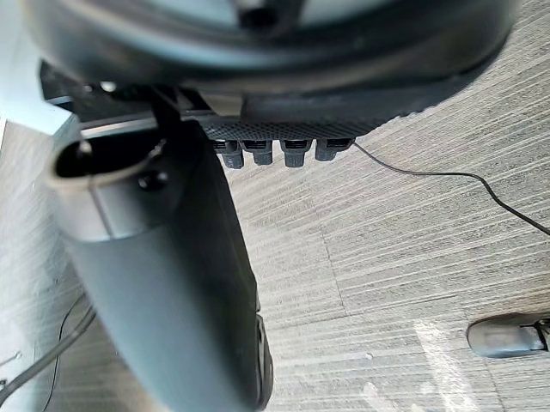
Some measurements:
**Question:** Do you think the point at (422, 320) or the point at (223, 216) is closer to the camera?
**Answer:** the point at (223, 216)

**Question:** Give me the range from the camera to the point at (440, 251).
**Answer:** 551 millimetres

**Question:** What's the range from the camera to the point at (412, 297)?
**Answer:** 563 millimetres

